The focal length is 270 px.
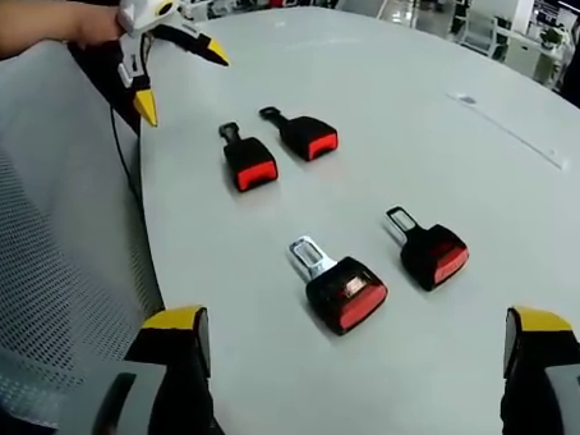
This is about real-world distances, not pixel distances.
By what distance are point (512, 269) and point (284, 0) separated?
4.940 metres

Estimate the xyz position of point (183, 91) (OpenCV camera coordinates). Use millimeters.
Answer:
(-244, -261, 509)

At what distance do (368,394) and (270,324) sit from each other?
9.3 cm

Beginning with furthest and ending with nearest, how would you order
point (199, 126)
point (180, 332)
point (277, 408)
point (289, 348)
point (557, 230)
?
point (199, 126)
point (557, 230)
point (289, 348)
point (277, 408)
point (180, 332)

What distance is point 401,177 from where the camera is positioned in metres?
0.307

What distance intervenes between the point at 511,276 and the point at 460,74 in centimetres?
63.7

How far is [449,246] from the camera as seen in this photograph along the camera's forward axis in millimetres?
204

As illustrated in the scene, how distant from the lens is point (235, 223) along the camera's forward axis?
0.276 metres

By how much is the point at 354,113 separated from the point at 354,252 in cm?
26.0

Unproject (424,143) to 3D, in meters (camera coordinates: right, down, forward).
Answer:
(0.197, -0.109, 0.353)

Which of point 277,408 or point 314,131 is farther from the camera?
point 314,131

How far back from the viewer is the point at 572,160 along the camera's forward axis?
33.5 cm

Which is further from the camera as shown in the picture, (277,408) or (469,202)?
(469,202)

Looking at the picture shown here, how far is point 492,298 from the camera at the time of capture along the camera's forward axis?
19.3 centimetres

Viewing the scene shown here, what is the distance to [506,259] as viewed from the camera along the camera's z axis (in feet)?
0.712

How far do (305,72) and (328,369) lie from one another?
539 millimetres

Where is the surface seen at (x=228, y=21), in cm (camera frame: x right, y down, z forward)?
(-37.4, -96.9, 108.8)

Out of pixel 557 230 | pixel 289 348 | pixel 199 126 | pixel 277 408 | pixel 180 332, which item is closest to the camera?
pixel 180 332

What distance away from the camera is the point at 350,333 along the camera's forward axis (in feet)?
0.636

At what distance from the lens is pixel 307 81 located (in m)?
0.483

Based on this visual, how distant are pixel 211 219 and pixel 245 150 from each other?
89 millimetres

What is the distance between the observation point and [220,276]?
0.772ft

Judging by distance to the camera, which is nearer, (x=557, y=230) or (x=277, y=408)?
(x=277, y=408)
